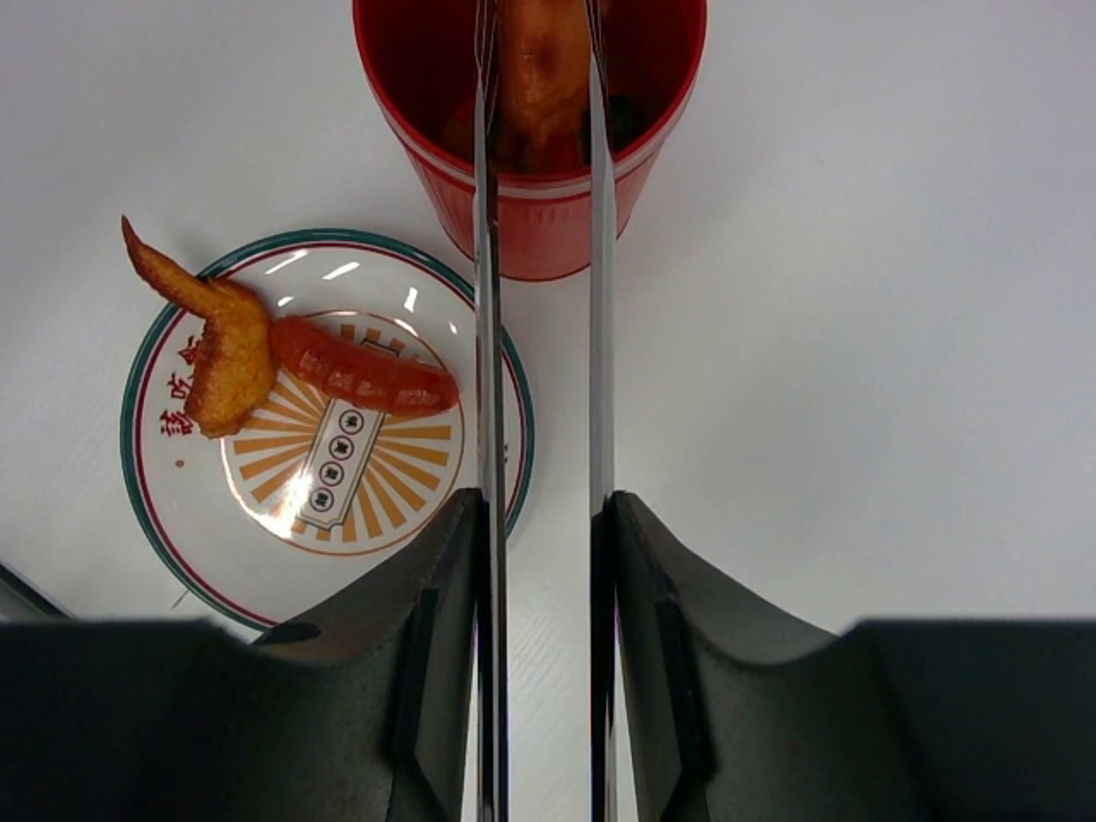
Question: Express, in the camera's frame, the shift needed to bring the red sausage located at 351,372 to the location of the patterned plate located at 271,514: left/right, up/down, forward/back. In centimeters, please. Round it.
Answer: left by 5 centimeters; down by 7 centimeters; forward by 2 centimeters

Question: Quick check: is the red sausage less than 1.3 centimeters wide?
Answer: no

